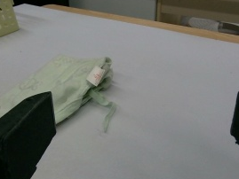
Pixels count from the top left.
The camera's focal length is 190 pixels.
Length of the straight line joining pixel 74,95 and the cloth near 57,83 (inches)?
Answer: Approximately 1.3 in
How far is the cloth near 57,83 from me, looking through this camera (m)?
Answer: Approximately 0.240 m
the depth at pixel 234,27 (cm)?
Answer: Approximately 169.1 cm
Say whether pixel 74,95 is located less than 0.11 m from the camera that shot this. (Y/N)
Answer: N
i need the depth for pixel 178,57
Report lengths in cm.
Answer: Approximately 31.3 cm
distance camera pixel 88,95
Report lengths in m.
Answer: Approximately 0.241 m
